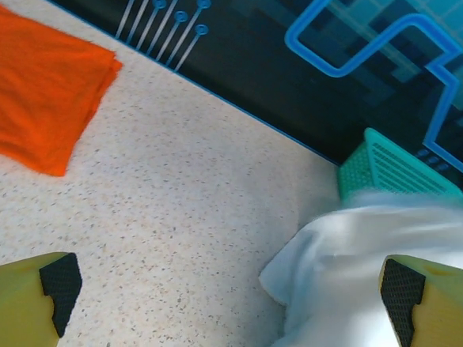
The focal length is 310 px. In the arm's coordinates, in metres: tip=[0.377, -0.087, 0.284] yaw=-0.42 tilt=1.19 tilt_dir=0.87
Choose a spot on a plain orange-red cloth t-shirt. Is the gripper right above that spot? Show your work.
Plain orange-red cloth t-shirt: pixel (41, 80)
Spot straight below the gripper: (61, 338)
Gap right in the image ~ -0.105 m
Gap up in the image ~ 0.262 m
Image right, in the arm's axes = (cos(yaw), sin(yaw)) = (cos(-0.42), sin(-0.42)) = (0.913, -0.408)
Image up, in the arm's axes = (-sin(yaw), cos(yaw)) = (0.408, 0.913)
Move = gap right * image right + gap up * image up = -0.105 * (0.913, -0.408) + 0.262 * (0.408, 0.913) = (0.011, 0.282) m
New position = tip + move = (0.377, -0.087) + (0.011, 0.282) = (0.388, 0.195) m
Distance to move = sqrt(0.011**2 + 0.282**2) = 0.282 m
Lined up (within 0.02 m)? 0.282 >= 0.02, so no
